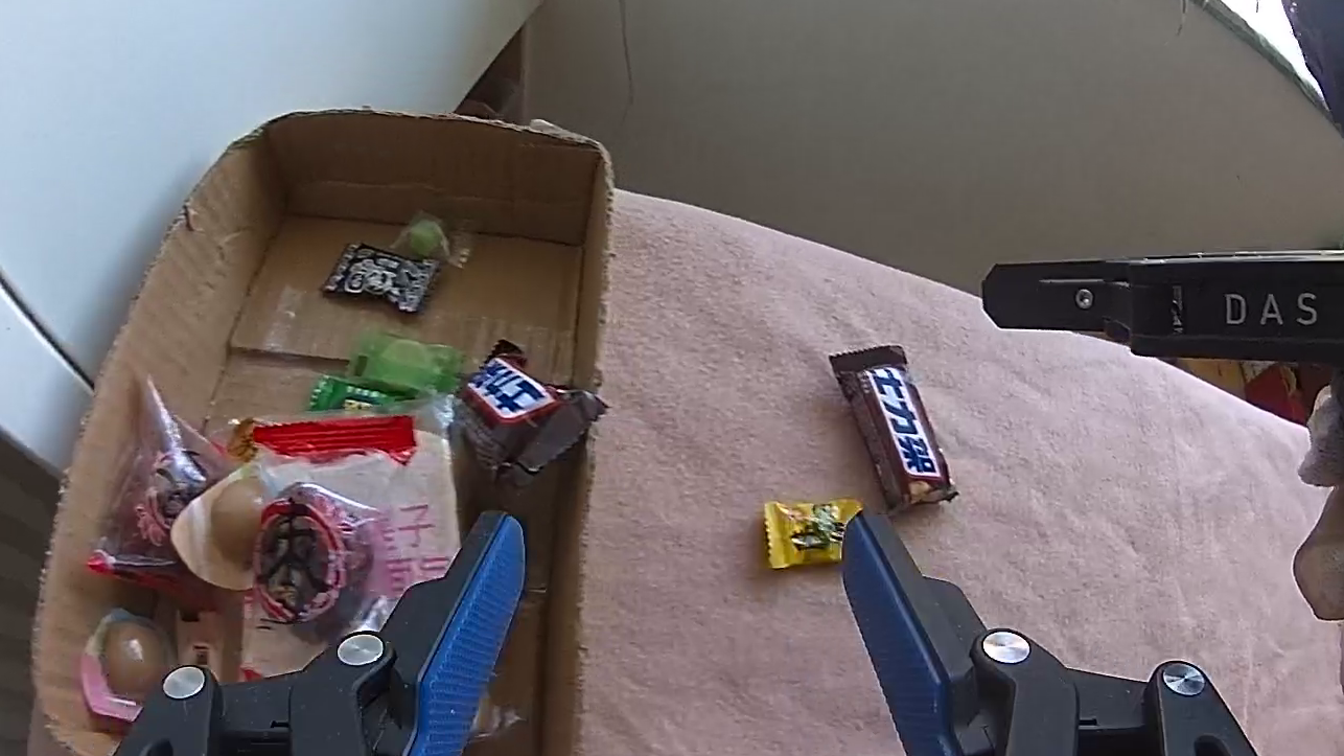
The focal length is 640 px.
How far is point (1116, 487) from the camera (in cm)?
28.6
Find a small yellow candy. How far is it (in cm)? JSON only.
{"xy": [807, 532], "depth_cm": 23.4}
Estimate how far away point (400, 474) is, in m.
0.178
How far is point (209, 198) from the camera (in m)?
0.204
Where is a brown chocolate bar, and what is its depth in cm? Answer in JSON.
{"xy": [528, 410], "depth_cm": 18.3}
